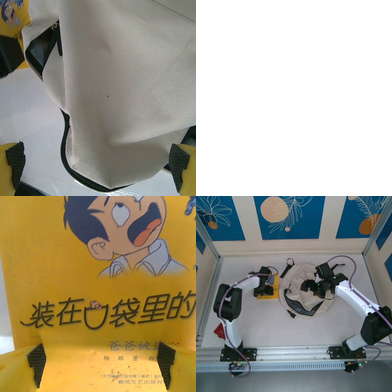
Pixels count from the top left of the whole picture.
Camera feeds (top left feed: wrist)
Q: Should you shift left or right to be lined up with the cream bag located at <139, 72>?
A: Looks like right.
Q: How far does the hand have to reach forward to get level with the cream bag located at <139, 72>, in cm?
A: 9.2 centimetres forward.
